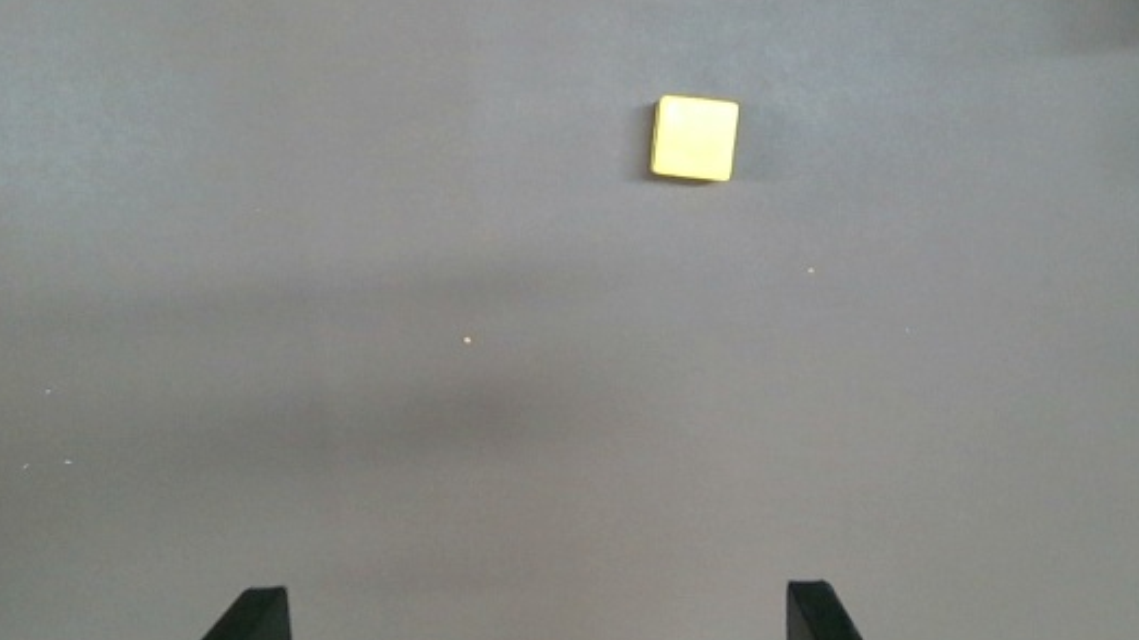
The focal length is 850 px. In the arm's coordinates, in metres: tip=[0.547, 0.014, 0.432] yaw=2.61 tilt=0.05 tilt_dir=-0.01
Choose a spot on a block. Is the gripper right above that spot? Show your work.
Block: pixel (693, 127)
Where the gripper would land: (599, 291)
Error right in the image ≈ 0.062 m
Error up in the image ≈ 0.110 m
Image right, in the arm's axes = (cos(yaw), sin(yaw)) = (cos(2.61), sin(2.61)) = (-0.862, 0.507)
Image up, in the arm's axes = (-sin(yaw), cos(yaw)) = (-0.507, -0.862)
Move = error right · image right + error up · image up = 0.062 · (-0.862, 0.507) + 0.110 · (-0.507, -0.862) = (-0.109, -0.063) m
New position = tip + move = (0.547, 0.014) + (-0.109, -0.063) = (0.438, -0.049) m
Length of the move = √((-0.109)² + (-0.063)²) = 0.126 m
Lined up (within 0.02 m)? 0.126 ≥ 0.02, so no
